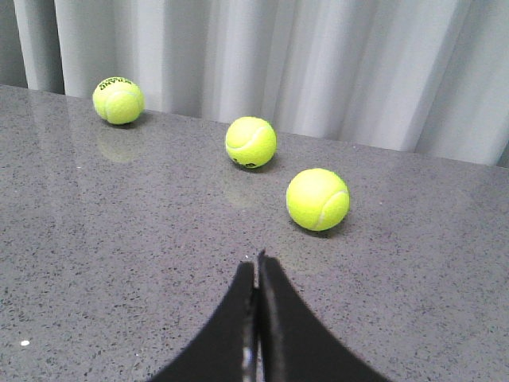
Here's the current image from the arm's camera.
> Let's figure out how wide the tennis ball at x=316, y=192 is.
approximately 6.4 cm
